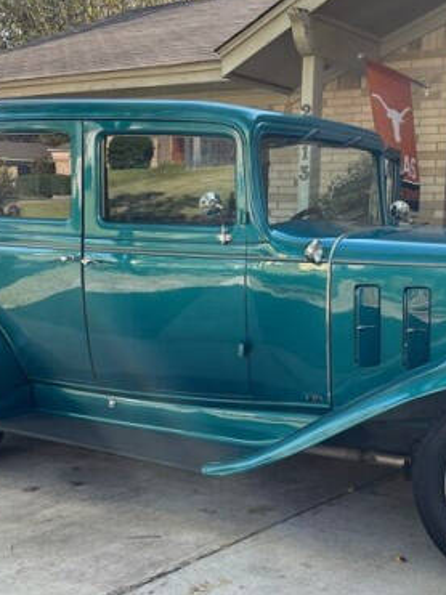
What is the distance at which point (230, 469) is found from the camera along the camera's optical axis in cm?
396

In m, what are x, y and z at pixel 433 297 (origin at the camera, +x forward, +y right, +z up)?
(4.00, 0.94, 0.00)

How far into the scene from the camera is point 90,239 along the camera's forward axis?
15.4 ft

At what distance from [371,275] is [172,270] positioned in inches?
39.5

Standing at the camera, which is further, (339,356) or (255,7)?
(255,7)

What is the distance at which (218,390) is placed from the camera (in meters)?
4.48

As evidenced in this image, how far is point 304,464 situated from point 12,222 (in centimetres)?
215

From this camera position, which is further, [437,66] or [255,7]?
[255,7]

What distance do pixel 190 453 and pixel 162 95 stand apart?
597 cm

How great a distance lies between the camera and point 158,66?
28.1ft

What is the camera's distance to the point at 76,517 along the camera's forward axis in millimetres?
4363

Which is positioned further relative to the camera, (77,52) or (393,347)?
(77,52)

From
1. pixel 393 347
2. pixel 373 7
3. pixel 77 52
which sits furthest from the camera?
pixel 77 52

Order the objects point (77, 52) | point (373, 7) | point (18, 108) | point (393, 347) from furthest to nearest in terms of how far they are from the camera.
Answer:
point (77, 52) → point (373, 7) → point (18, 108) → point (393, 347)

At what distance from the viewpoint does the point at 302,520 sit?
432 cm

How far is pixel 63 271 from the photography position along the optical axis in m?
4.78

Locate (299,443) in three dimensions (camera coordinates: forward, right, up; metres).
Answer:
(3.88, 0.33, -0.63)

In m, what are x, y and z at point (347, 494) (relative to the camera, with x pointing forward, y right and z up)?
(4.70, 0.65, -1.04)

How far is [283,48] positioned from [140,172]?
3.80 m

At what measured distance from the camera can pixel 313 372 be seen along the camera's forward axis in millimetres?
4244

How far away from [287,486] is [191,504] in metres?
0.58

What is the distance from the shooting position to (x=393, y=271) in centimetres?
406

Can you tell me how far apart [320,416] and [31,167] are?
207cm
